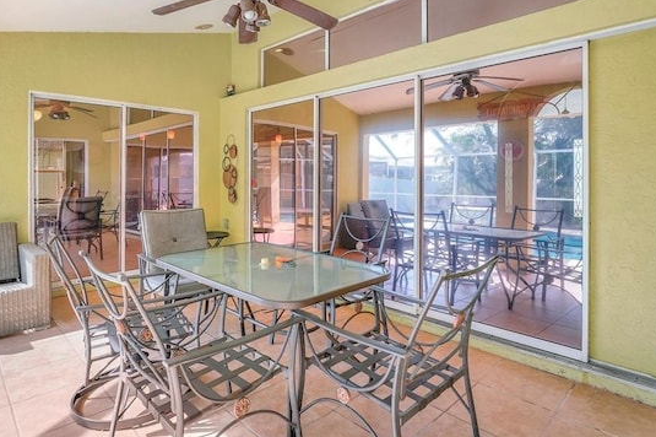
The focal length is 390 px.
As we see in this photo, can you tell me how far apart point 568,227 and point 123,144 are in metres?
4.56

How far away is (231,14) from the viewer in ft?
8.52

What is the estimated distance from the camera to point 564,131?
306 cm

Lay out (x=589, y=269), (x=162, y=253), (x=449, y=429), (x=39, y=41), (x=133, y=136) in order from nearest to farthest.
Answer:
(x=449, y=429)
(x=589, y=269)
(x=162, y=253)
(x=39, y=41)
(x=133, y=136)

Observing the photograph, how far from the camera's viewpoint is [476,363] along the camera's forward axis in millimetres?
2795

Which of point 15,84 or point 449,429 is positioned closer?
point 449,429

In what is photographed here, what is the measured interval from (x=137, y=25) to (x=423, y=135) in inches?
132

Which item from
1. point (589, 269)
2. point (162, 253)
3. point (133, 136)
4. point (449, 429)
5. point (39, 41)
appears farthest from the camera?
point (133, 136)

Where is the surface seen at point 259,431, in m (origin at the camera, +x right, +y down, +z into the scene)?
(-0.36, 1.10, 2.03)

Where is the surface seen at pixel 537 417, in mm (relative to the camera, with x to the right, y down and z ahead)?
(1149, 1091, 2183)

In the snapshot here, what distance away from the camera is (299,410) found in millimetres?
1838

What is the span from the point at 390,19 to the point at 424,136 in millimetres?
1233

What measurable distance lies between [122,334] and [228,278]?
575 millimetres

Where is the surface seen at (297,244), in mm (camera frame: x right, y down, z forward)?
(-446, 375, 5593)

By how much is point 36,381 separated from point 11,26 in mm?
3150

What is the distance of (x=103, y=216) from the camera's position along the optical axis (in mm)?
4512

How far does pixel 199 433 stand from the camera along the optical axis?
2014 mm

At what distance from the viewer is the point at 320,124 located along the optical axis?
425cm

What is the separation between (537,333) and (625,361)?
594 millimetres

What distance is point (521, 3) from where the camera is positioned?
111 inches

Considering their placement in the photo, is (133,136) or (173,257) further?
(133,136)

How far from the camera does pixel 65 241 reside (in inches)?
168

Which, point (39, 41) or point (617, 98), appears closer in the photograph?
point (617, 98)
